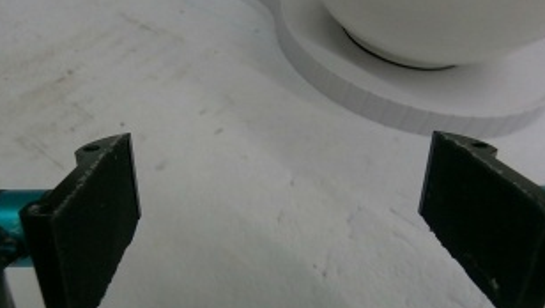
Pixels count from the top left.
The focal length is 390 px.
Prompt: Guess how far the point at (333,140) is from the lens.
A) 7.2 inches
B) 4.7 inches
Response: A)

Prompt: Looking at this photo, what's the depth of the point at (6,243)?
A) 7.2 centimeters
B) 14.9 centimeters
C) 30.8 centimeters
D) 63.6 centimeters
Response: A)

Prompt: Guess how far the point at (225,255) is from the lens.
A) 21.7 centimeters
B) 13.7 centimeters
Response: B)

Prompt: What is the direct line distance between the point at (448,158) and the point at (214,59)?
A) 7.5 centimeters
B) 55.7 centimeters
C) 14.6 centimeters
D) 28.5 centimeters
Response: C)

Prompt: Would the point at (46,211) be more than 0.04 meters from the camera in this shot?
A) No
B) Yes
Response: B)

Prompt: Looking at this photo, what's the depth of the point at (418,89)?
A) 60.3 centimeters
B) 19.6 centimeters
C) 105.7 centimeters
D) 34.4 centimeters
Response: B)

